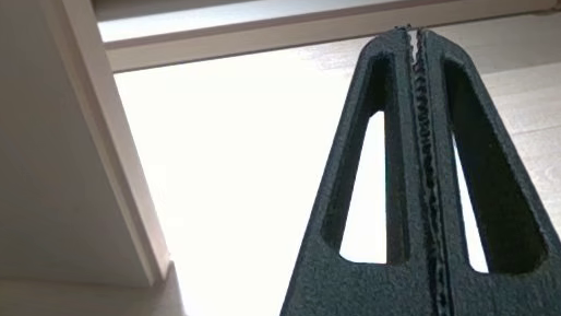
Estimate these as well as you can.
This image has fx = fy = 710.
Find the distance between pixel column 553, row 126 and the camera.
41.8 in
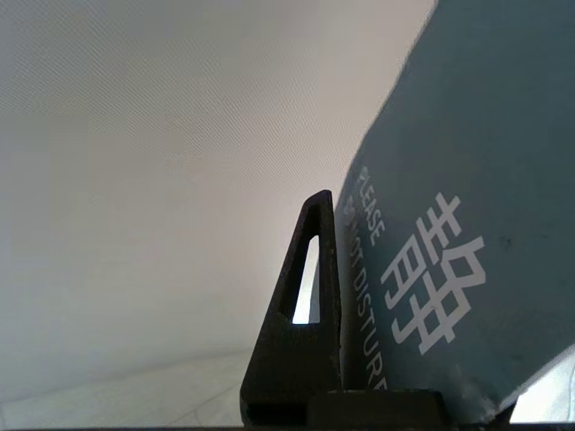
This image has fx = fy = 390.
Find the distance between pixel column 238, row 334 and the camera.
32.7 in
